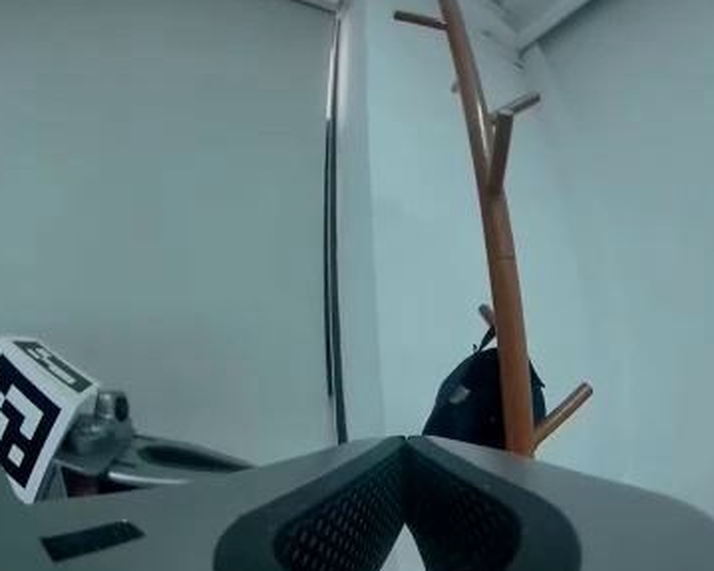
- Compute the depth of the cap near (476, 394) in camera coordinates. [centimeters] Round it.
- Relative to the camera, the cap near (476, 394) sits at a depth of 27 cm.
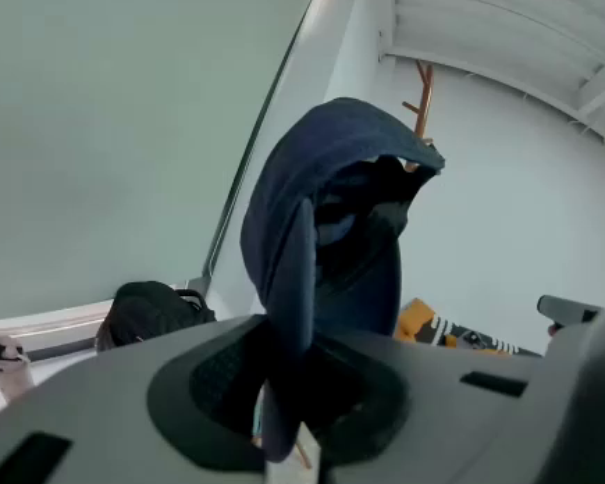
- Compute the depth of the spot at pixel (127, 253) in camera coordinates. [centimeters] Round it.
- Relative to the camera, the spot at pixel (127, 253) sits at a depth of 50 cm.
